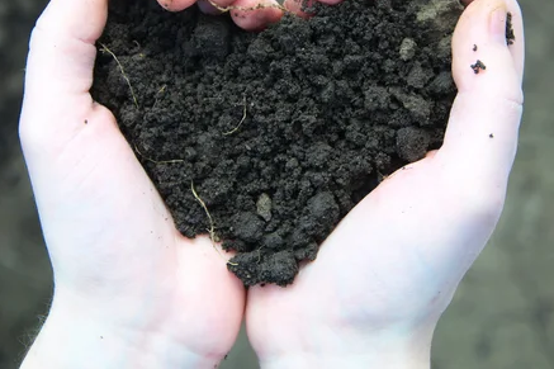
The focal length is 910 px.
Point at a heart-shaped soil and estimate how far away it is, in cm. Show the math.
Location: (277, 114)
Opposite edges: (124, 135), (454, 89)
Apparent size = sqrt((454 - 124)^2 + (135 - 89)^2) = 333 px
Actual size: about 10.8 cm
Distance = focal length * actual size / apparent size = 910 * 10.8 / 333 = 29.5 cm
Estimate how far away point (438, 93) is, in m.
0.285
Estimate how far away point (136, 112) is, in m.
0.295
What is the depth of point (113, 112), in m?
0.297
